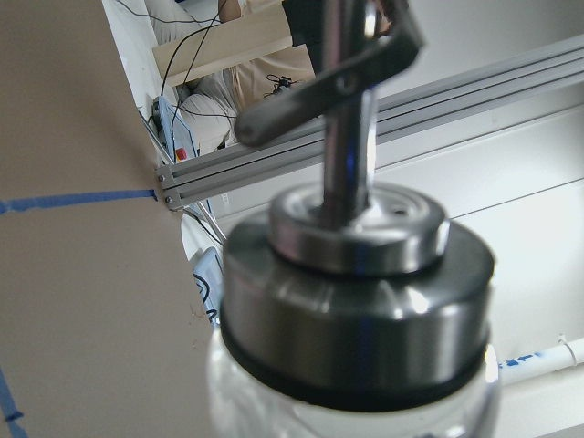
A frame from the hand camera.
1. Which one is farther, camera-wise: point <203, 90> or point <279, 46>?
Point <203, 90>.
